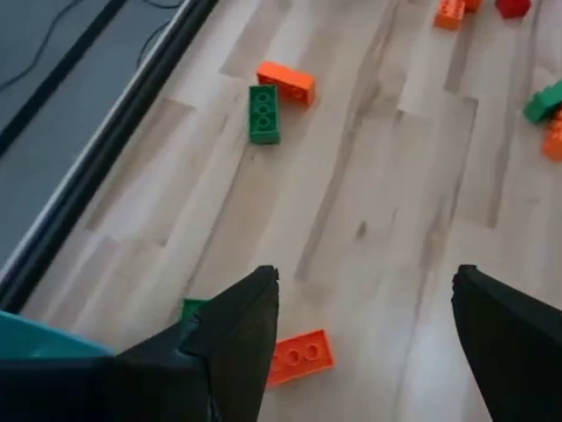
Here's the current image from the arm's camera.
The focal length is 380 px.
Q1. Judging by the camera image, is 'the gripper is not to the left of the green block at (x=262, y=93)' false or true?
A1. true

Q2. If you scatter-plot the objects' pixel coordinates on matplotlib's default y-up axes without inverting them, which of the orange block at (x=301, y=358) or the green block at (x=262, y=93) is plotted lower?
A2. the green block

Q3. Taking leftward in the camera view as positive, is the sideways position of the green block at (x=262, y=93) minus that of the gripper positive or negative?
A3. positive

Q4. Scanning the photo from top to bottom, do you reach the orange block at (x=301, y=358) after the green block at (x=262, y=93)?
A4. yes

